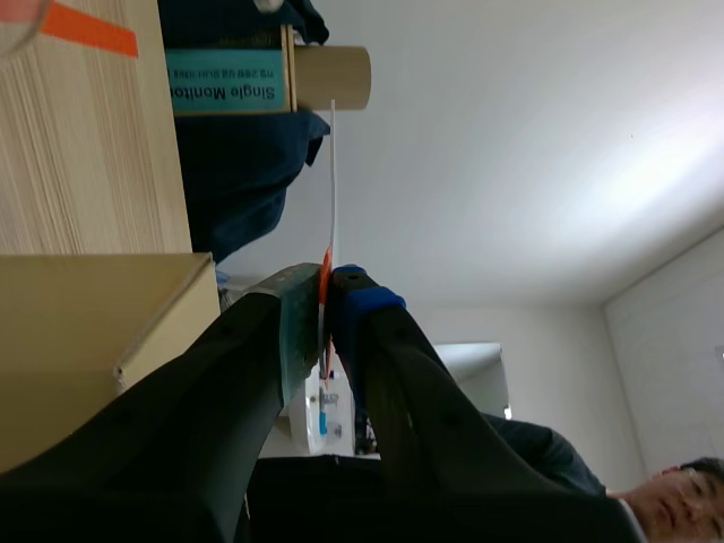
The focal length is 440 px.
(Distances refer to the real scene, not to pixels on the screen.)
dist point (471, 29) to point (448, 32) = 1.9 inches
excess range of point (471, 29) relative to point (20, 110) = 28.9 inches
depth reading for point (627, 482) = 92.1 inches
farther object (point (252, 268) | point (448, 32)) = Point (252, 268)
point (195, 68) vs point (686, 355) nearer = Point (195, 68)
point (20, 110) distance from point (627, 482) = 114.3 inches
